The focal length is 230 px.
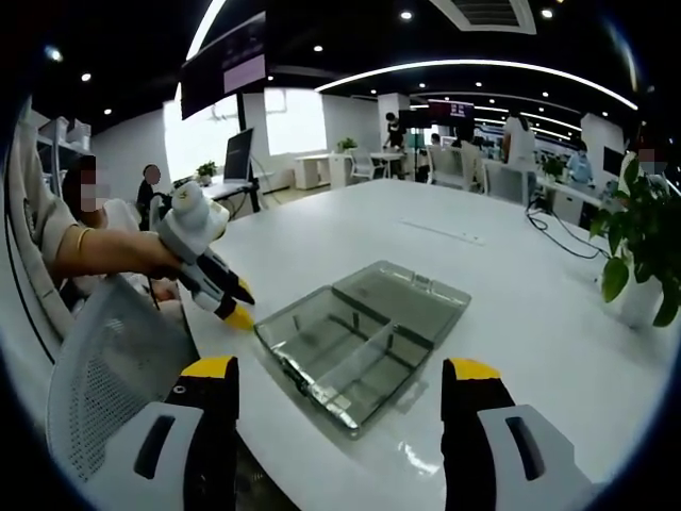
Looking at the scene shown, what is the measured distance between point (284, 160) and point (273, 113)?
1177 mm

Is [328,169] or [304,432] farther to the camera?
[328,169]

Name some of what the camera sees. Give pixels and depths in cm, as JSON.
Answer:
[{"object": "box", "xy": [367, 330], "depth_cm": 26.5}]

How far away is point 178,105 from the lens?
8.906ft

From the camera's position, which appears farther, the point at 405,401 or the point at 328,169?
the point at 328,169

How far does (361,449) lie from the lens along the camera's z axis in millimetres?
146

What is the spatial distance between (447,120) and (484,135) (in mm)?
4025

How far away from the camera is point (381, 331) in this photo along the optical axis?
0.693 ft

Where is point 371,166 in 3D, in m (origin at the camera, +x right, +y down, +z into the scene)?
(0.484, -1.476, 3.306)

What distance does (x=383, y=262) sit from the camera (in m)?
0.36

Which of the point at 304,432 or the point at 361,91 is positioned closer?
the point at 304,432

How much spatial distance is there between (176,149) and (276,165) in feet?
7.45

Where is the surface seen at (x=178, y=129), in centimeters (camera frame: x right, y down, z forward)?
(-313.5, -252.7, 293.2)

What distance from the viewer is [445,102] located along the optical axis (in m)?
2.00

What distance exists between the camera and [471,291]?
0.32 metres

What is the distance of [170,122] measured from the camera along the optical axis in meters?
2.77

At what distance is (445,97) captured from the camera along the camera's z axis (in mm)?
4207

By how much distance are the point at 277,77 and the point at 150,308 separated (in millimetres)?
5625
